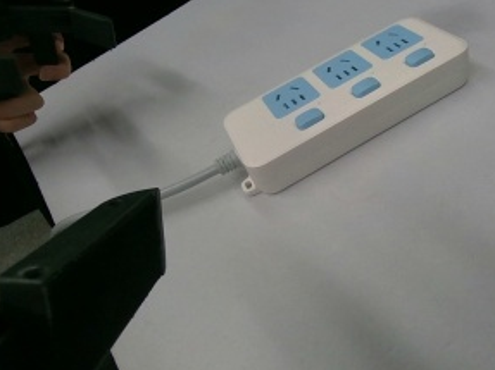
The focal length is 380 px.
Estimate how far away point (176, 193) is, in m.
0.26
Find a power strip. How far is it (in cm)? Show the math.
Position in the image: (349, 98)
Endpoints: (240, 159), (459, 39)
Span in pixels = √((459 - 240)² + (159 - 39)²) = 250 px
Real span ≈ 16.5 cm
Depth = focal length · real span / span in pixels = 380 · 16.5 / 250 = 25.1 cm
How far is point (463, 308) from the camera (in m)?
0.17
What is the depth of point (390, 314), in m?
0.17
